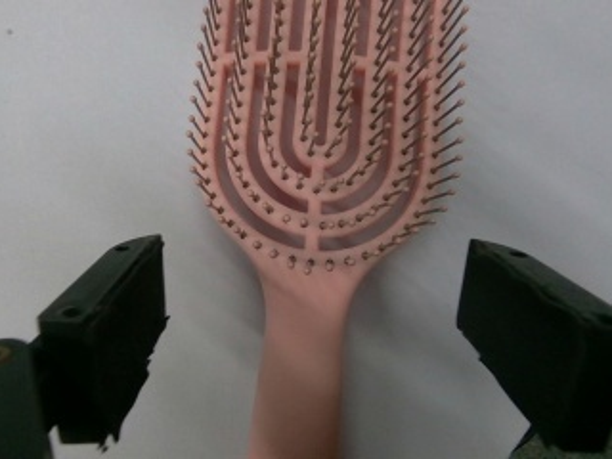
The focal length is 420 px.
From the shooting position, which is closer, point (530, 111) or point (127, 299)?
point (127, 299)

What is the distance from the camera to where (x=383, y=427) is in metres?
0.127

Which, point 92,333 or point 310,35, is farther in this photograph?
point 310,35

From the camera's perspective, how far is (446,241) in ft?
0.426

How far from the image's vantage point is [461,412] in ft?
0.421

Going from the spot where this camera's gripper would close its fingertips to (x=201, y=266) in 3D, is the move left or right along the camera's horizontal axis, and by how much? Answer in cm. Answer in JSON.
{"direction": "left", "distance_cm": 3.1}

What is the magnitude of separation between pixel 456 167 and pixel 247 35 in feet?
0.242

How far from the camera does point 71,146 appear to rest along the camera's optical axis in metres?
0.125

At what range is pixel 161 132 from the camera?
0.126 metres

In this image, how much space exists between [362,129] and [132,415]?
4.35 inches

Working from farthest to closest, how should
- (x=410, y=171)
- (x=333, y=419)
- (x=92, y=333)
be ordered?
(x=410, y=171)
(x=333, y=419)
(x=92, y=333)

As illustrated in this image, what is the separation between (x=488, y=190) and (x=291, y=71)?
0.227ft

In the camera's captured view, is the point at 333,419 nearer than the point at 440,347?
Yes

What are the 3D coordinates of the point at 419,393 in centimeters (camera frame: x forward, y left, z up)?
(12.8, -3.4, -4.9)

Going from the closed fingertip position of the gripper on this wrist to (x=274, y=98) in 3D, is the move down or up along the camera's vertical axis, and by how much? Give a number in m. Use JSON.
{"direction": "up", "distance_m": 0.044}

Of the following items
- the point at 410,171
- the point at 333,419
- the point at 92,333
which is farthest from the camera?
the point at 410,171

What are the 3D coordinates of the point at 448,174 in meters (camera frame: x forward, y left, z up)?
(0.131, -0.043, 0.017)

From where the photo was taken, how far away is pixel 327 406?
10.8 centimetres

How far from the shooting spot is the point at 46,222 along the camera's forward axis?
0.405 feet

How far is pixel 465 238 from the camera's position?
5.13 inches

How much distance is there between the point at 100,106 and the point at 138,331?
0.269ft

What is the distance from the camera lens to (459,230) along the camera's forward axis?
0.130 metres

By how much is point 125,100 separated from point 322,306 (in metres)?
0.087

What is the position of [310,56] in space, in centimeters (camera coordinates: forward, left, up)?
(11.9, -0.1, 5.0)

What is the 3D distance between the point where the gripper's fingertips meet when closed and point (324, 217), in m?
0.012

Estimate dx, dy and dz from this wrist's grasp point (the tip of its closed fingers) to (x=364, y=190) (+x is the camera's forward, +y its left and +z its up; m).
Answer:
(0.007, -0.017, 0.018)
